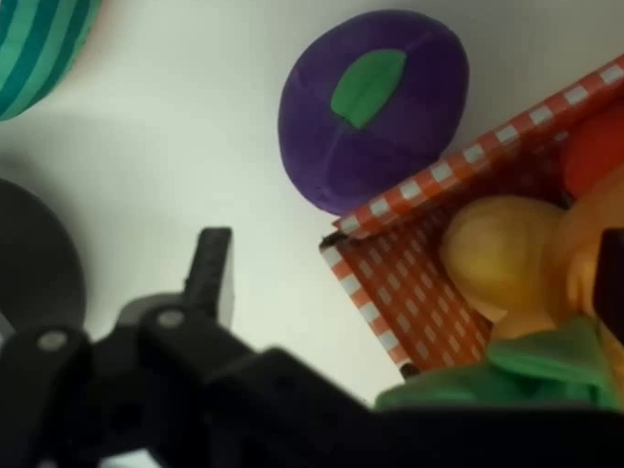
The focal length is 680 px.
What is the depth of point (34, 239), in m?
0.30
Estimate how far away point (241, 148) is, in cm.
31.3
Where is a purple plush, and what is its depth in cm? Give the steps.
Pixel: (370, 108)
Opposite edges: (281, 154), (463, 49)
Span in pixels = sqrt((463 - 281)^2 + (154 - 49)^2) = 210 px
Physical span ≈ 7.7 cm
Distance = focal length * physical span / span in pixels = 680 * 7.7 / 210 = 24.9 cm
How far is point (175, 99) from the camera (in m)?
0.32
